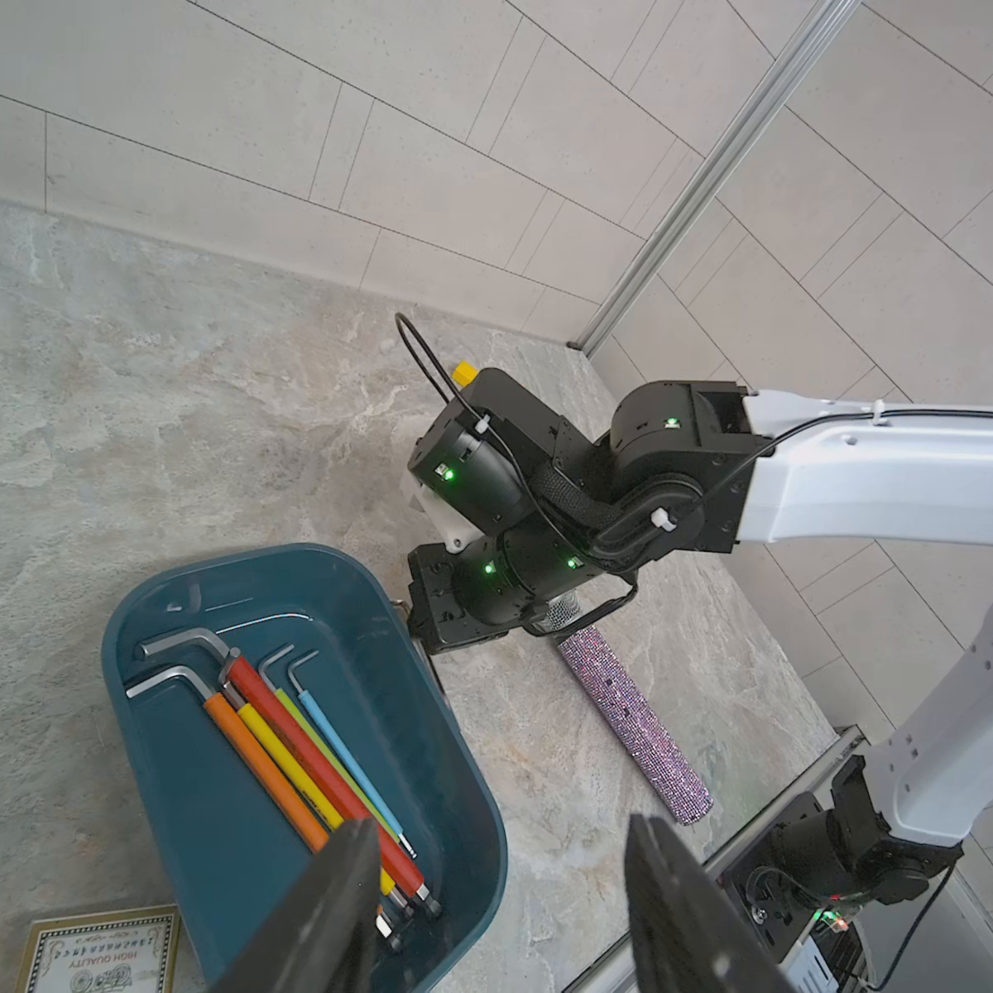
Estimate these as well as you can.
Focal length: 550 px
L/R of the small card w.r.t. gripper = left
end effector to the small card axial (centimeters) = 7.1
